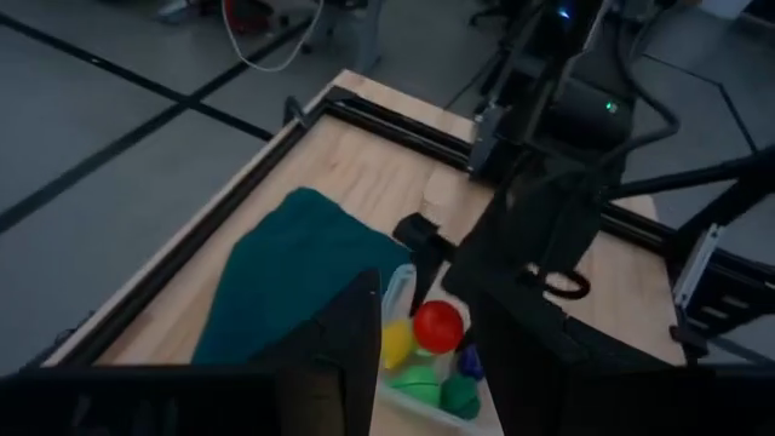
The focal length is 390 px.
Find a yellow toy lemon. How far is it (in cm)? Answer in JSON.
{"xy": [396, 332], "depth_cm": 47.7}
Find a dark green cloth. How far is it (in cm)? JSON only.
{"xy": [308, 248], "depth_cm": 56.7}
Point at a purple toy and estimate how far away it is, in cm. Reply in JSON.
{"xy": [469, 365], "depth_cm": 48.2}
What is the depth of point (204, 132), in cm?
189.4
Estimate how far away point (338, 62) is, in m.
2.63
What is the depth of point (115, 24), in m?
2.32
